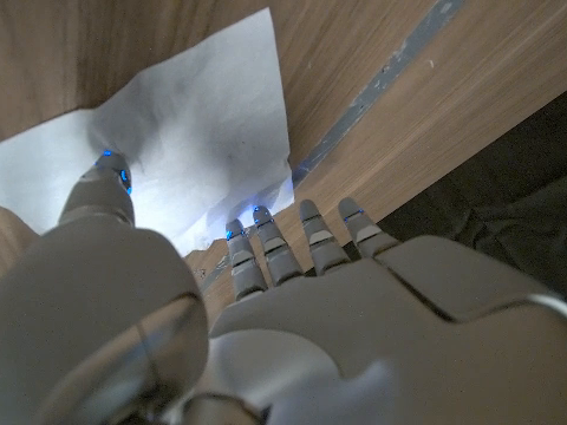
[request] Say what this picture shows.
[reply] A grey robot hand is touching a thin white sheet that lies on a wooden surface.
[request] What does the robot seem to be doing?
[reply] The robot hand seems to be gripping or picking up a thin white sheet from a wooden surface.
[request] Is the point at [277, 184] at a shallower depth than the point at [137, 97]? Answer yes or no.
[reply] no
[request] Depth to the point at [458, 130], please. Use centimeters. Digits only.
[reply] 27.8
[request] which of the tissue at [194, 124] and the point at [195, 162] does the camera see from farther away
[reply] point at [195, 162]
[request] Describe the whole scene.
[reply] A grey robotic hand reaches over a wood-grain surface, with its thumb and some fingertips at a thin, creased white sheet and small blue lights glowing at the tips. A strip of grey tape runs across the wood. Dark, fabric-like material fills the area beyond the edge of the surface on the right.
